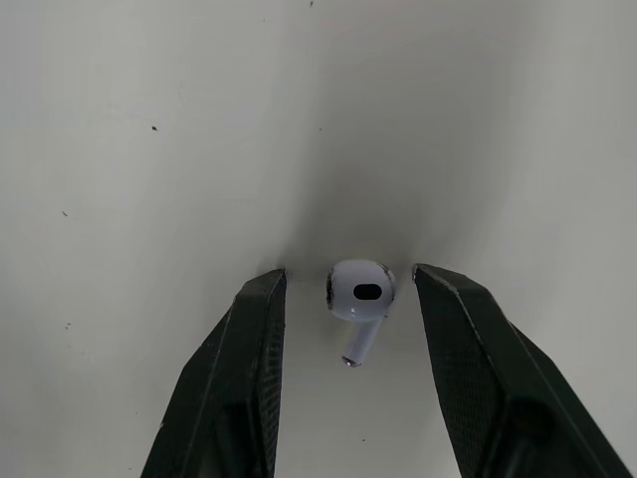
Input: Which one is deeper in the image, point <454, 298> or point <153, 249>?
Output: point <153, 249>
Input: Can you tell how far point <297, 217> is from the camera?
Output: 9.3 cm
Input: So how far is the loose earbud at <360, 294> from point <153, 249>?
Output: 5.2 cm
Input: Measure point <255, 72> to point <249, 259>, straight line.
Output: 4.3 cm
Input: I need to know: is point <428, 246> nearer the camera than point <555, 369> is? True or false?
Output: false
